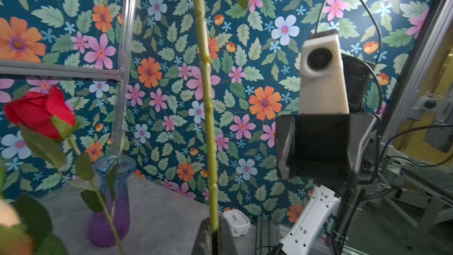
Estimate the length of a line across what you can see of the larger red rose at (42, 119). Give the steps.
Physical span ≈ 5.6 cm
Opposite edges: (28, 92), (53, 138)
Span in pixels = √((53 − 28)² + (138 − 92)²) = 52 px
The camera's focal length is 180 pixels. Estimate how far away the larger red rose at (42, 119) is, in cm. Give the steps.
Distance = focal length × physical span / span in pixels = 180 × 5.6 / 52 = 19.4 cm
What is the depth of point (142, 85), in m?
0.816
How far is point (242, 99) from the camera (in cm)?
71.9
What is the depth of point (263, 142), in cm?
73.6
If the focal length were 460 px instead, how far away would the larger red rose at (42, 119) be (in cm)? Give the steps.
Distance = focal length × physical span / span in pixels = 460 × 5.6 / 52 = 49.5 cm
